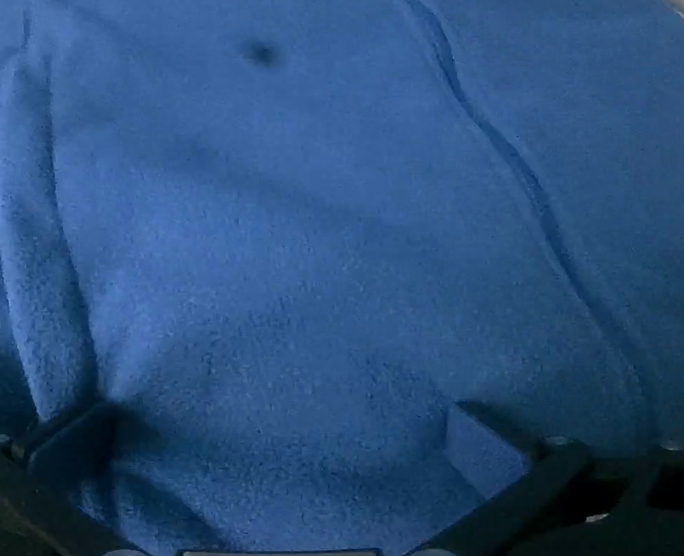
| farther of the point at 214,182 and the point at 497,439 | the point at 214,182 |
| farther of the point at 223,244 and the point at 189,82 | the point at 189,82 |
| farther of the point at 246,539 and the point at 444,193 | the point at 444,193 |
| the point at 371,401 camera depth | 5.5 inches |
